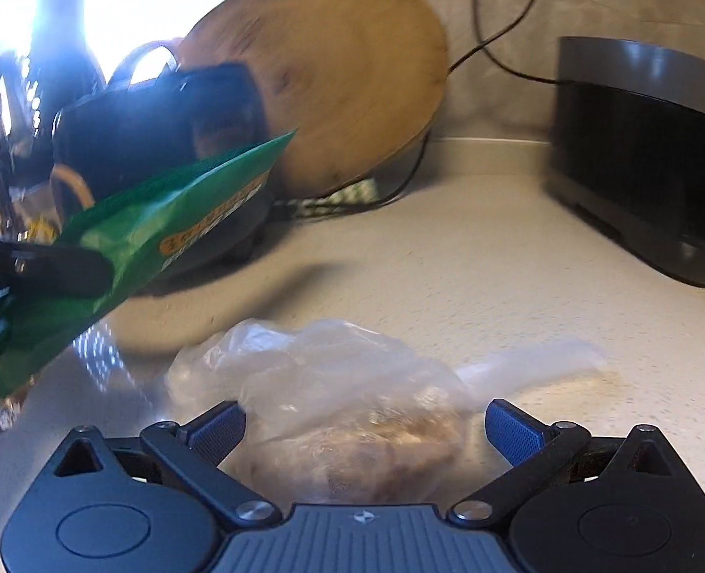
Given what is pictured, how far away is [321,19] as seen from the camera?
0.378m

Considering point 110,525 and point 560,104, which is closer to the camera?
point 110,525

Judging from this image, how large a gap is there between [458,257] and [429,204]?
0.438 feet

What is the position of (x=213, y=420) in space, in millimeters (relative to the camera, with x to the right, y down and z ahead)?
(-41, 39, 100)

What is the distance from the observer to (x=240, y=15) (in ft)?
1.280

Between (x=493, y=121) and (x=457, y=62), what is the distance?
0.379 feet

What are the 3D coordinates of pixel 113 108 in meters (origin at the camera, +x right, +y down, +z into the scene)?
(-0.168, -0.129, 0.203)

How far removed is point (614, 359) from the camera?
0.195 metres

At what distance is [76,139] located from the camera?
20.3 cm

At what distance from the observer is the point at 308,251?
13.03 inches

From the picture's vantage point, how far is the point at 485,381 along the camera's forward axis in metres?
0.191

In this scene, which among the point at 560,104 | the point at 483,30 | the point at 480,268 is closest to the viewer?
the point at 480,268

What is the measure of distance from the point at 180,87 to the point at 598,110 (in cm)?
40.1

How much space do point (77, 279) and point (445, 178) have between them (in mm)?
493

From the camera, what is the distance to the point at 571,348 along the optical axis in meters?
0.207

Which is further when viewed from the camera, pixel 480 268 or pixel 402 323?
pixel 480 268

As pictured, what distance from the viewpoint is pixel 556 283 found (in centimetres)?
27.1
